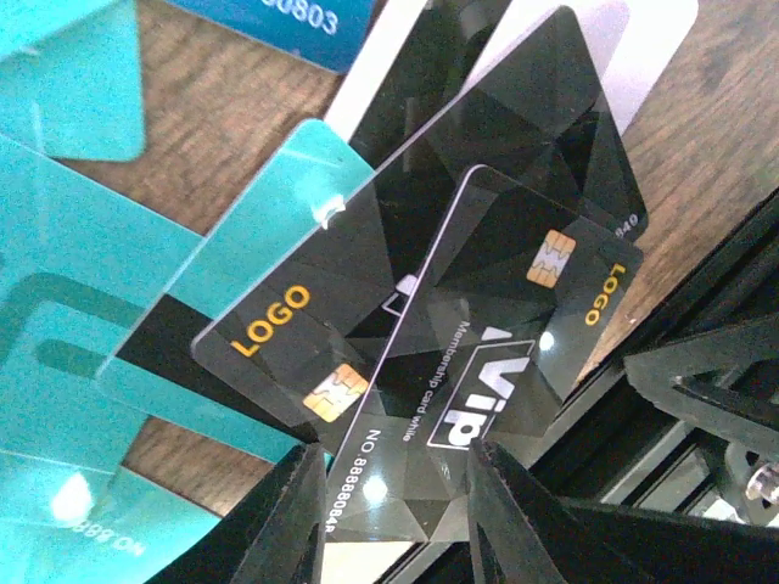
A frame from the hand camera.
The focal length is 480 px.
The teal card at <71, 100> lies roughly 8 cm from the fingertips.
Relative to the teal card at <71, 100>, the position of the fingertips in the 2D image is lower.
